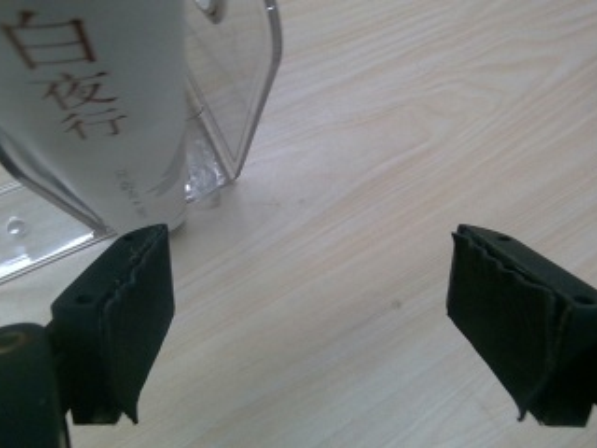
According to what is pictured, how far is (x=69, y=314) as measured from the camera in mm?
62

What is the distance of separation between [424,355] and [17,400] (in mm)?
233

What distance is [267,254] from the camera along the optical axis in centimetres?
23.3

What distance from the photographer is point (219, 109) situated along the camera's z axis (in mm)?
239

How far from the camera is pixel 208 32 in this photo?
24.5 cm

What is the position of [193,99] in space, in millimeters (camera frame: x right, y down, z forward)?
(-63, -74, 236)

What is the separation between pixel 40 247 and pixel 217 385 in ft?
0.39

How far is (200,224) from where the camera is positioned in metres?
0.23

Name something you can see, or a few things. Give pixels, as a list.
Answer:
- book (90,92)

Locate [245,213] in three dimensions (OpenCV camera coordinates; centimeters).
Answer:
(-3.1, -0.6, 23.3)

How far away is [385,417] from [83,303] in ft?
0.70

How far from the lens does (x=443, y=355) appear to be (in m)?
0.25

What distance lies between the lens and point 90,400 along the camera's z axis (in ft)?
0.21

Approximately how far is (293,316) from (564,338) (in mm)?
172

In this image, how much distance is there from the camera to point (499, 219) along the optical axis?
0.27m

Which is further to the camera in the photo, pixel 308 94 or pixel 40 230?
pixel 308 94

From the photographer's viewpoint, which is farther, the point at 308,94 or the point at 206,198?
the point at 308,94

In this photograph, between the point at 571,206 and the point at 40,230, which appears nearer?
the point at 40,230
